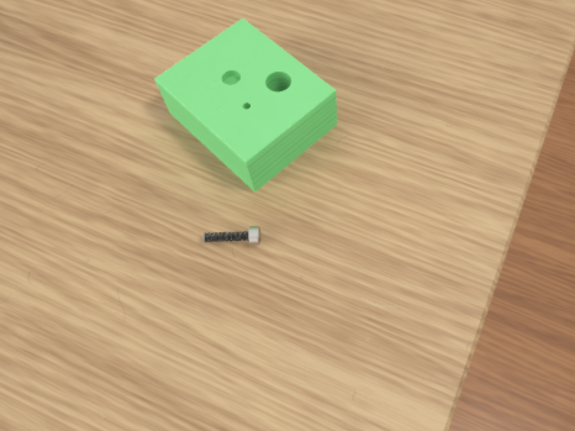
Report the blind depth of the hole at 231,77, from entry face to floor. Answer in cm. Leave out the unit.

0.5

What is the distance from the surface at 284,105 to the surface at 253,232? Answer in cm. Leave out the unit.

6.6

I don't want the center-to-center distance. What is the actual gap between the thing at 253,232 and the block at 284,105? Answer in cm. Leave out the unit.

2.2

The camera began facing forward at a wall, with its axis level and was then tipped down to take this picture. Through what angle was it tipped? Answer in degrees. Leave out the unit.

62

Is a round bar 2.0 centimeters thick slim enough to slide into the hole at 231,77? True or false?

false

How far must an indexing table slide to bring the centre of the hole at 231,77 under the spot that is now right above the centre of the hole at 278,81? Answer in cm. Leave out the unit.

2.5

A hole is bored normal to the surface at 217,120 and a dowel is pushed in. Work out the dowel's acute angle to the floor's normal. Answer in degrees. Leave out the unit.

0

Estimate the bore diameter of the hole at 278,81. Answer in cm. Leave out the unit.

1.4

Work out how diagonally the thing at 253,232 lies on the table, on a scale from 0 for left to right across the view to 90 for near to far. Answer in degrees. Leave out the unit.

1

